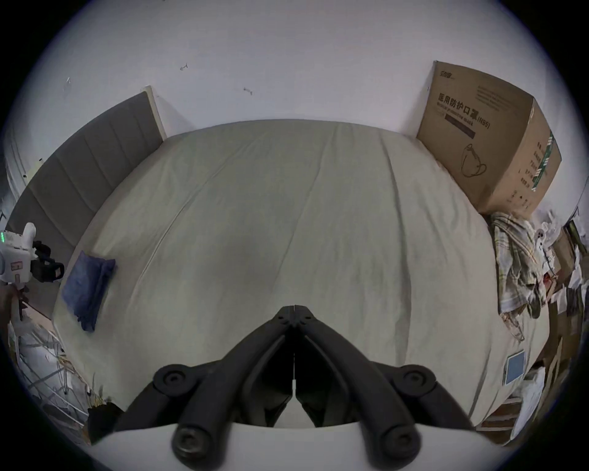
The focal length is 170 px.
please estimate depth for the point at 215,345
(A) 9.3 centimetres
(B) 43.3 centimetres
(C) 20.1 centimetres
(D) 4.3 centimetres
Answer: (C) 20.1 centimetres
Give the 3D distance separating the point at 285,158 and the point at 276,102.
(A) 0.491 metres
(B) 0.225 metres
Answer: (A) 0.491 metres
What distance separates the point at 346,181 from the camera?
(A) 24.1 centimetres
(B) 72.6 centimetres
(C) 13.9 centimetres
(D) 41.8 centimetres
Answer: (D) 41.8 centimetres
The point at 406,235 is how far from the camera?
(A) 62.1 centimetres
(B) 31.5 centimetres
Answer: (B) 31.5 centimetres
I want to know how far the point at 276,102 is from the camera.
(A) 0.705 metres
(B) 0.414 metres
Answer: (A) 0.705 metres
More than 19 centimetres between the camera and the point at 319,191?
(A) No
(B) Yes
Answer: (B) Yes
